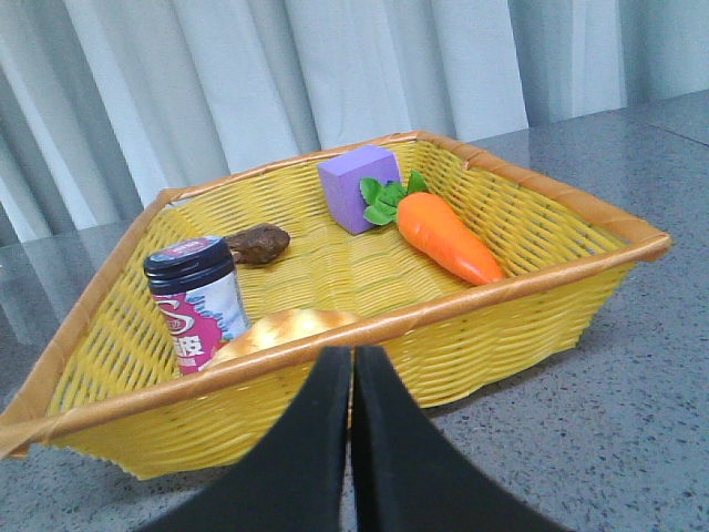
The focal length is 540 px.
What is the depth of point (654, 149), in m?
0.53
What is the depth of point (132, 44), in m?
0.68
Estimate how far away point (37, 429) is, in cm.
20.0
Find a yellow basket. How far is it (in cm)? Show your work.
Location: (197, 429)
Opposite edges: (34, 367), (635, 217)
Size in pixels = √((635 - 34)² + (367 - 217)²) = 619 px
Real size ≈ 28.4 cm
Distance from the camera = focal length × real size / size in pixels = 540 × 28.4 / 619 = 24.8 cm
